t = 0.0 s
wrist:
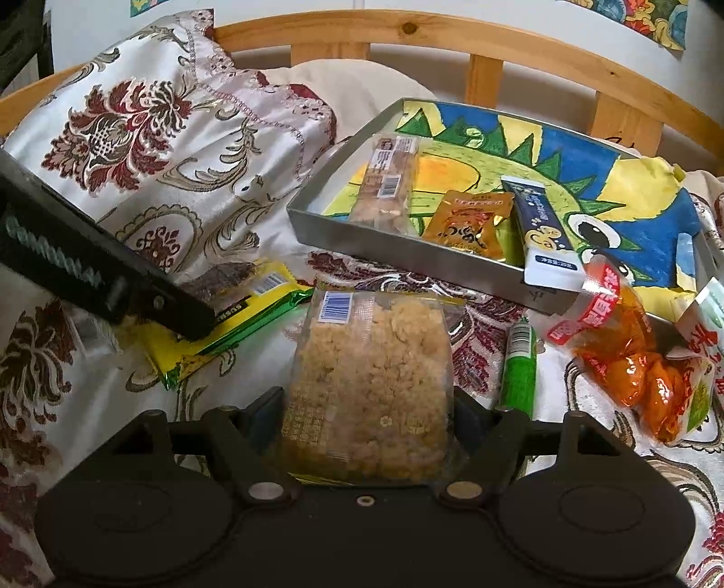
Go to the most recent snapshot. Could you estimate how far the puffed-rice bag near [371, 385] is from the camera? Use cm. 13.4 centimetres.
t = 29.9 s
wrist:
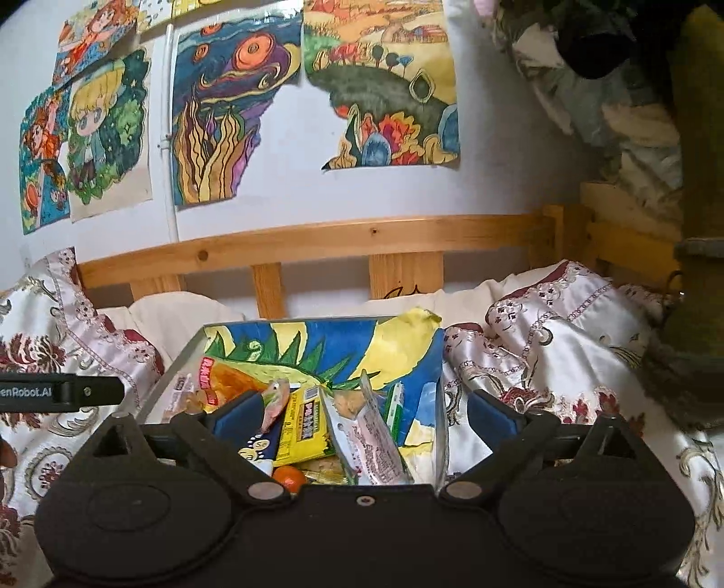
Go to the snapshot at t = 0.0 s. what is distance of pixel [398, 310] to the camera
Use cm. 15.7 centimetres.
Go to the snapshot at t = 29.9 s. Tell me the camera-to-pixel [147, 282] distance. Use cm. 53.0 centimetres.
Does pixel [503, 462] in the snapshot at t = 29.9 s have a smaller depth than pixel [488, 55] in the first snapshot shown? Yes.
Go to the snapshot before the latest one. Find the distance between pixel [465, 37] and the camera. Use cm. 32.2 centimetres.
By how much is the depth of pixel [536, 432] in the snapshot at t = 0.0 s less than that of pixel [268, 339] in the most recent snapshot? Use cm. 39.1 centimetres.
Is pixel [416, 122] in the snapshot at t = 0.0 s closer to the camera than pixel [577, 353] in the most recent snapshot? No.
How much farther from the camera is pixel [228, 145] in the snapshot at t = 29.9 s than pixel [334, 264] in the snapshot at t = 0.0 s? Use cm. 28.4 centimetres.
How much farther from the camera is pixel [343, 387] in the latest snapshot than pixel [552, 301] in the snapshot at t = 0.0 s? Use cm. 20.6 centimetres.
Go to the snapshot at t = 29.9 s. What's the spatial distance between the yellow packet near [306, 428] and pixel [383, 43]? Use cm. 60.8 centimetres.
